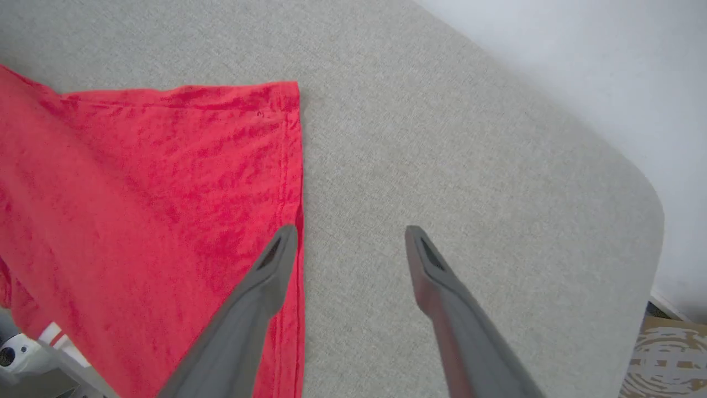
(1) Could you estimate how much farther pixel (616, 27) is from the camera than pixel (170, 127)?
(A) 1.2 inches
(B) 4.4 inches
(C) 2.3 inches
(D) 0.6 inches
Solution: C
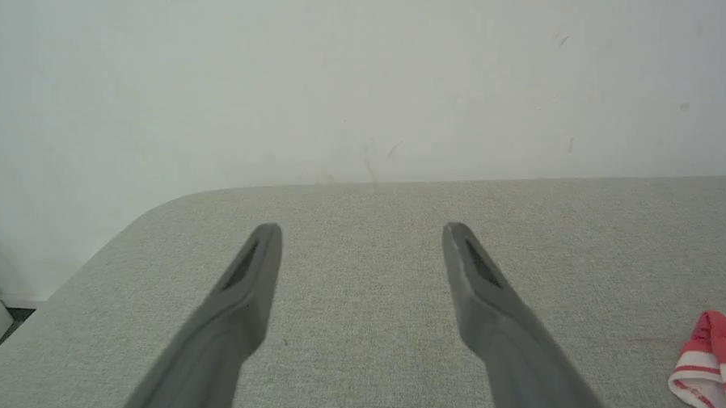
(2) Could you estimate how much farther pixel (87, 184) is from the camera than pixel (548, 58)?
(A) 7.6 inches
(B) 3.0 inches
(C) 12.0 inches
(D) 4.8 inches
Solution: A
